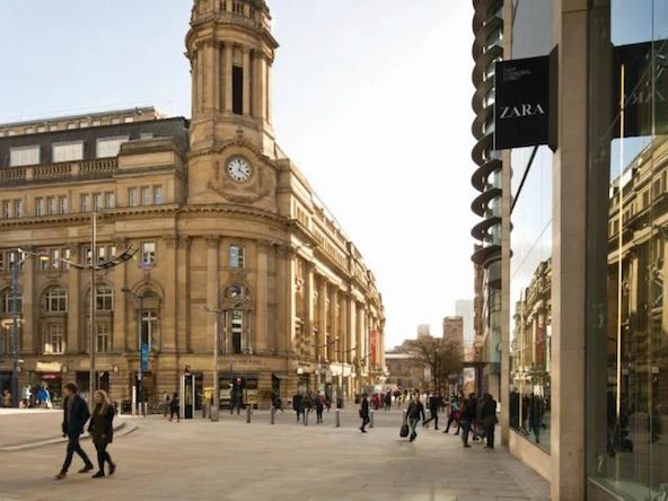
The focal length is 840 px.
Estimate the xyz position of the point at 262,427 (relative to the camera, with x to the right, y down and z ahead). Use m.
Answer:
(-3.04, 7.49, 35.82)

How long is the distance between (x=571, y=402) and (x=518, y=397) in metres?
8.81

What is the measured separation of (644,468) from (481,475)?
7152 millimetres

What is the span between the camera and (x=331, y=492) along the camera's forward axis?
13.0m

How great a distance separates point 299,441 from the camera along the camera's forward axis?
25847 millimetres

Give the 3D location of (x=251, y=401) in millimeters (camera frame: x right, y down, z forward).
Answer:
(-6555, 11894, 66642)

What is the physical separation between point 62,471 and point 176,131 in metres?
63.6

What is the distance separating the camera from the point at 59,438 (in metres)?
21.9

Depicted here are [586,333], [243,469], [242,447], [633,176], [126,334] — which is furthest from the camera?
[126,334]

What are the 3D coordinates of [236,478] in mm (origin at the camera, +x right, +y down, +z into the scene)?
(-1691, 3956, 14614)

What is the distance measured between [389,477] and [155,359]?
177 ft

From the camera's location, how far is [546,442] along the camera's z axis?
617 inches

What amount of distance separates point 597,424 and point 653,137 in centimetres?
438

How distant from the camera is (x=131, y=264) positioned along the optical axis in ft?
227

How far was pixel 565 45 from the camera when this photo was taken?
1244 centimetres

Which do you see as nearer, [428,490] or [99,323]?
[428,490]

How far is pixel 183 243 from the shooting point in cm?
6747

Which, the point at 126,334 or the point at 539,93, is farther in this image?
the point at 126,334

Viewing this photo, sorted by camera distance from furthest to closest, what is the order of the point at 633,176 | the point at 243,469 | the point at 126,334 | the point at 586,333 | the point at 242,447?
1. the point at 126,334
2. the point at 242,447
3. the point at 243,469
4. the point at 586,333
5. the point at 633,176

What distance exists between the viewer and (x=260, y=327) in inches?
2695

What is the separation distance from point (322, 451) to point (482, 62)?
19873 millimetres

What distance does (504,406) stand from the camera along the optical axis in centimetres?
2474

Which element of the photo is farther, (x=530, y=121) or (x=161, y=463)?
(x=161, y=463)
